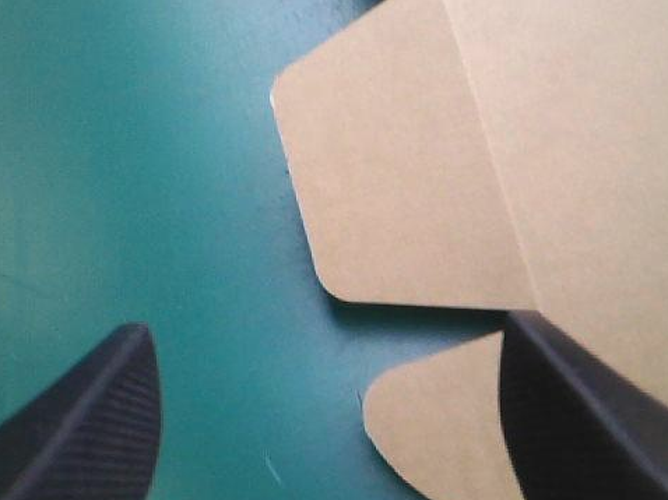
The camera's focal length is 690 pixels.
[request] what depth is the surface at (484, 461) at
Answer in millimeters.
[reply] about 348 millimeters
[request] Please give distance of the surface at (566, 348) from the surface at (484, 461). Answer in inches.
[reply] about 10.4 inches
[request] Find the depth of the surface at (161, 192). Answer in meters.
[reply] about 0.416 meters
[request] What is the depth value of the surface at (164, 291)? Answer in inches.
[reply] about 15.5 inches
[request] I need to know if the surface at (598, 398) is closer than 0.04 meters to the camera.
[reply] no
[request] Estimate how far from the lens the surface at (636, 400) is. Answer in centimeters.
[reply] about 8.7 centimeters
